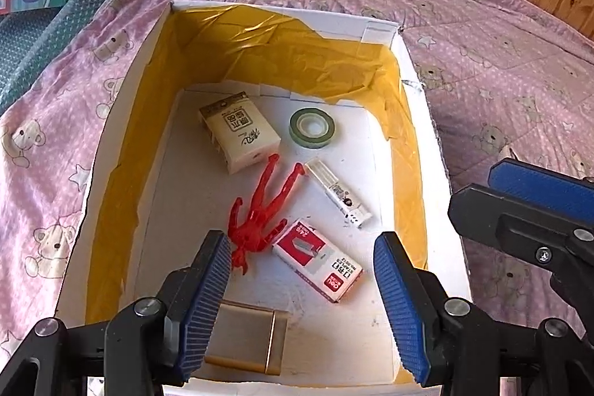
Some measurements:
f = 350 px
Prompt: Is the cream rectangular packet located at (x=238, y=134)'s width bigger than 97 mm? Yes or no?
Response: No

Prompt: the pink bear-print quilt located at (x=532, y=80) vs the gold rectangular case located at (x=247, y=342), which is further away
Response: The pink bear-print quilt is the more distant one.

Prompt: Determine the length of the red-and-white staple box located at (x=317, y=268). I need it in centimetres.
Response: I'd put the red-and-white staple box located at (x=317, y=268) at 7.5 cm.

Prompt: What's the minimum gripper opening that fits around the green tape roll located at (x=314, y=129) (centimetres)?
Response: 4.9 cm

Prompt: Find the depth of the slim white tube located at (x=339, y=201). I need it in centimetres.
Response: Estimated at 32.8 cm.

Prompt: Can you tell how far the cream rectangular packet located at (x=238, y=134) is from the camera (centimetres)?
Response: I'd say 33.6 cm.

